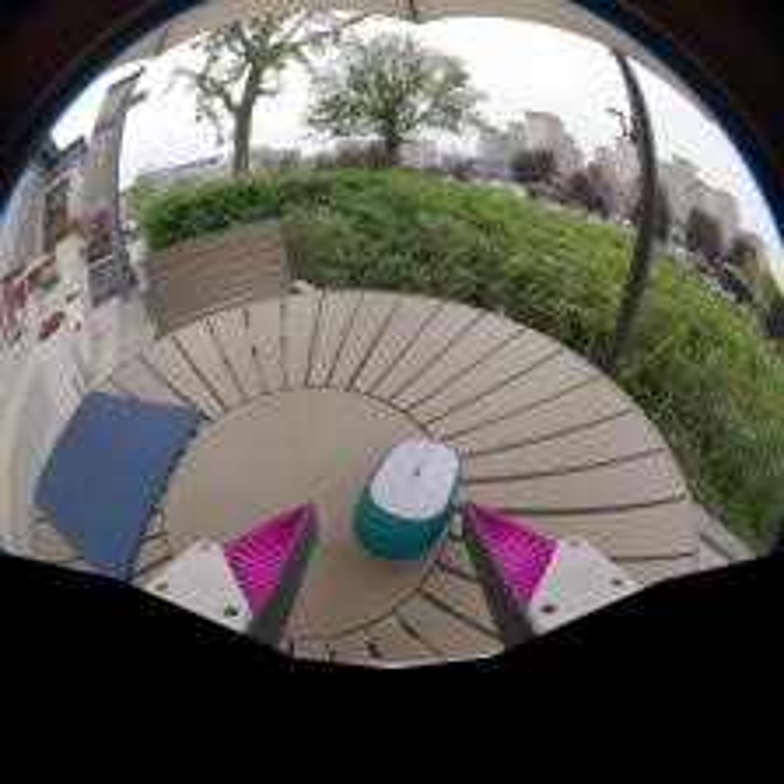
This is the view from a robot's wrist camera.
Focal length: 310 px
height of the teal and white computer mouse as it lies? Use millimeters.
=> As it sits, the teal and white computer mouse is 29 mm tall.
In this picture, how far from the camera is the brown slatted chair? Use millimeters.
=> The depth at the brown slatted chair is 737 mm.
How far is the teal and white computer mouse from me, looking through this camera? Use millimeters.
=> From the viewpoint of this photo, the teal and white computer mouse is 179 mm away.
